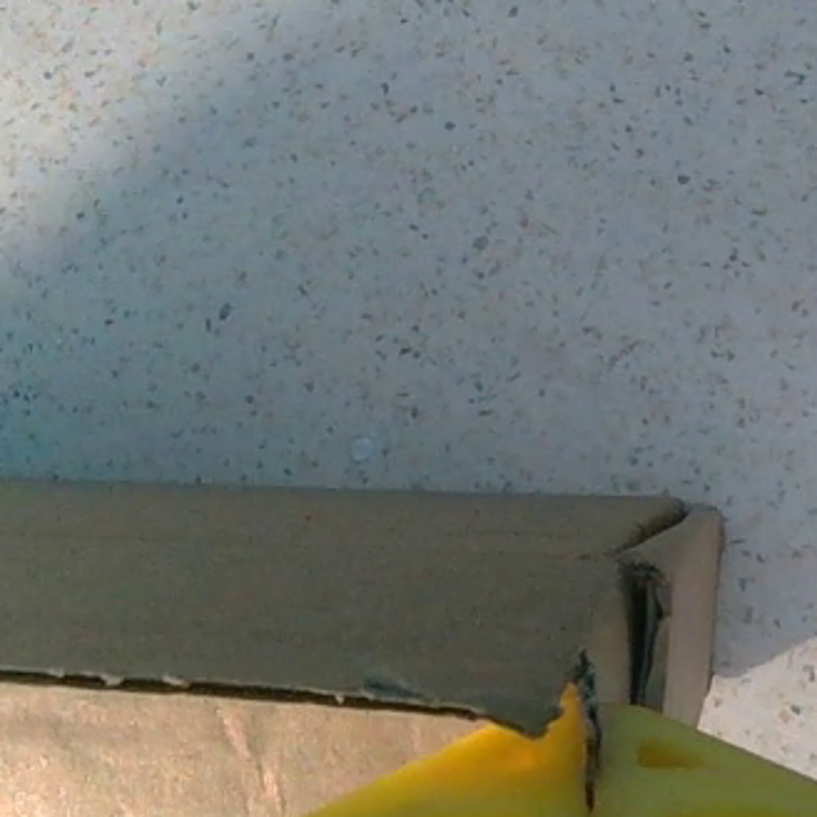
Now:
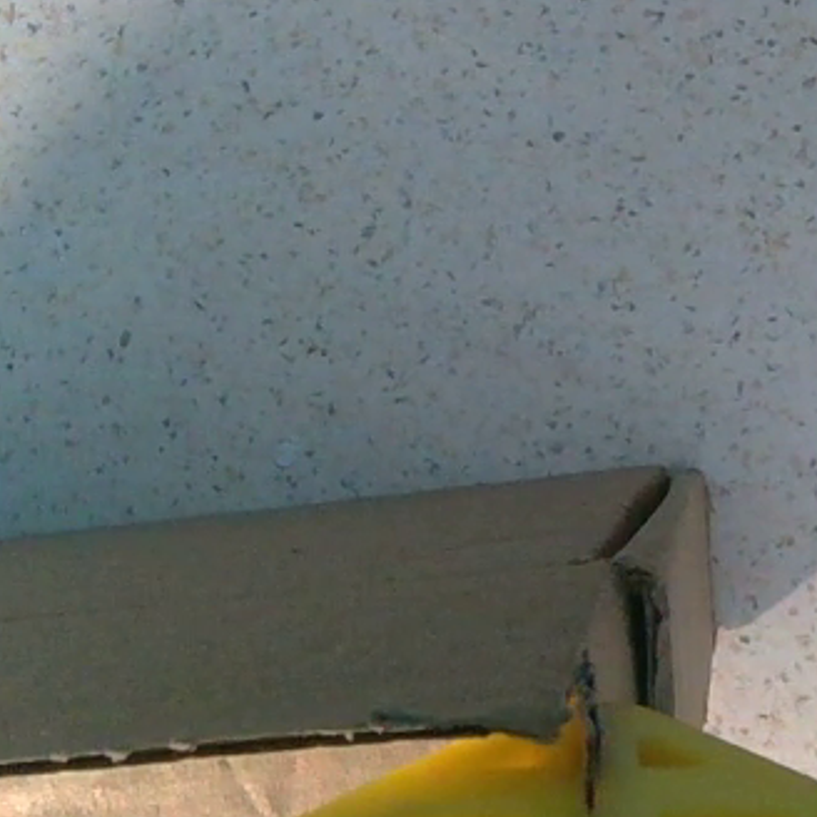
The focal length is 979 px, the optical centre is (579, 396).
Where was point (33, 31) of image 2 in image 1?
[192, 8]
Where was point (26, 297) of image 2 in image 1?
[137, 257]
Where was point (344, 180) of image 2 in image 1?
[466, 191]
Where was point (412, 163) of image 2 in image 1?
[534, 184]
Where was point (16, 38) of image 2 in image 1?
[174, 13]
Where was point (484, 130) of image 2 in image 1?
[610, 163]
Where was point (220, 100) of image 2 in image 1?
[358, 98]
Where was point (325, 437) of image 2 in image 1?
[404, 437]
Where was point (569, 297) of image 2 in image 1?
[669, 337]
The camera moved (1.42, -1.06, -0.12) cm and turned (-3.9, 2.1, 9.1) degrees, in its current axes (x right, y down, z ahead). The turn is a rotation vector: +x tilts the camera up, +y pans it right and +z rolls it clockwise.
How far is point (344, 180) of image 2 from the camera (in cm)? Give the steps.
In image 1: (466, 191)
Lens distortion: small
Without the rotation = (466, 191) rotated by (3.9, -2.1, -9.1) degrees = (390, 143)
Shift in x = 390 - 344 = 46 px
Pixels from centre = 390 - 579 = -189 px
Depth = (focal length * move right - pixels from centre * move ahead) / shift = (979 * 1.42 - (-189) * (-0.12)) / 46 = (1390.18 - 22.68) / 46 = 1367.5 / 46 = 29.7 cm
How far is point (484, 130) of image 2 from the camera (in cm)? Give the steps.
In image 1: (610, 163)
Lens distortion: small
Without the rotation = (610, 163) rotated by (3.9, -2.1, -9.1) degrees = (531, 92)
Shift in x = 531 - 484 = 47 px
Pixels from centre = 531 - 579 = -48 px
Depth = (focal length * move right - pixels from centre * move ahead) / shift = (979 * 1.42 - (-48) * (-0.12)) / 47 = (1390.18 - 5.76) / 47 = 1384.42 / 47 = 29.5 cm
